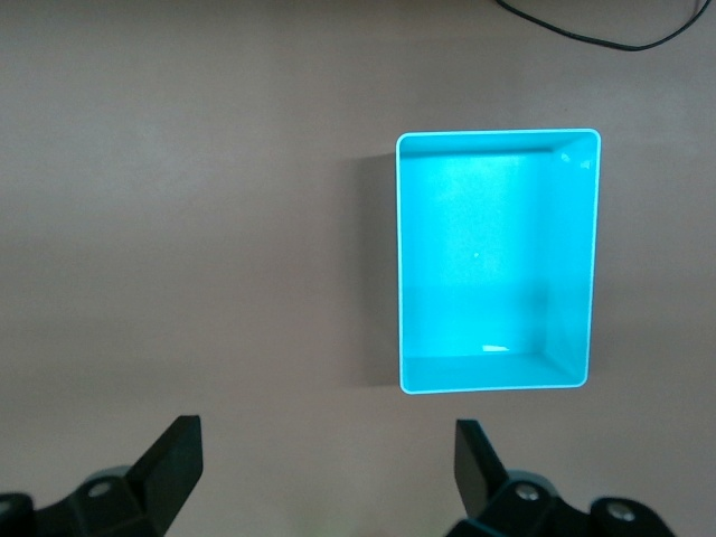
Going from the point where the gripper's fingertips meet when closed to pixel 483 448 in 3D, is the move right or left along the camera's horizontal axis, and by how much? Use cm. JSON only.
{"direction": "right", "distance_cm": 4.7}

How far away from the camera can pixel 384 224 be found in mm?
614

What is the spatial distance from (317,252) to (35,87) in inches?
17.29

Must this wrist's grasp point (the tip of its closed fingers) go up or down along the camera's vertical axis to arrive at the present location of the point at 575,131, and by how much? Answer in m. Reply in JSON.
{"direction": "up", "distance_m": 0.219}

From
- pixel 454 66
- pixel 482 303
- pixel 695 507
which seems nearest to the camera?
pixel 454 66

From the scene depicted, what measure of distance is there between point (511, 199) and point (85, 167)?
0.597 metres

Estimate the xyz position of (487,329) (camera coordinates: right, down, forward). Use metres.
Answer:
(0.186, 0.087, 0.637)

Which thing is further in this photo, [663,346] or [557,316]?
[663,346]

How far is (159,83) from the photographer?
580 mm

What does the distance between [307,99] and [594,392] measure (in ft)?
1.986

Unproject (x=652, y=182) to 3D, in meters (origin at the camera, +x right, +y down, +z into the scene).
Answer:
(0.415, -0.124, 0.610)

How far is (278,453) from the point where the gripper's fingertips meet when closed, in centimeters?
56.3

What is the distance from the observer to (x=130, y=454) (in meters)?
0.664

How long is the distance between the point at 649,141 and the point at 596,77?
0.384ft

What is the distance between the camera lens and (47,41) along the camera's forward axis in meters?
0.570

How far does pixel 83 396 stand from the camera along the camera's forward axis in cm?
64.9

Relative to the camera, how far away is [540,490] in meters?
0.103

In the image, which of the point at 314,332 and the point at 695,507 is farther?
the point at 695,507

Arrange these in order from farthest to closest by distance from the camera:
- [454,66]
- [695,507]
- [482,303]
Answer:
[695,507]
[482,303]
[454,66]

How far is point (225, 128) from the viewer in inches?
23.26

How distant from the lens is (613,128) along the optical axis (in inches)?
23.53

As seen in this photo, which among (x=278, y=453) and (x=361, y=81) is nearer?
(x=361, y=81)

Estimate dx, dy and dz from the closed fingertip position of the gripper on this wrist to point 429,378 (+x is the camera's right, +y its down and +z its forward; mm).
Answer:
(101, 84, 410)

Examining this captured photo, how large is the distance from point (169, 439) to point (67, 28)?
66.2cm

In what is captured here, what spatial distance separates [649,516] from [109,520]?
0.118m

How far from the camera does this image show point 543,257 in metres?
0.621

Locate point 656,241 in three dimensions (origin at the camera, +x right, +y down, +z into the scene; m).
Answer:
(0.429, -0.042, 0.623)
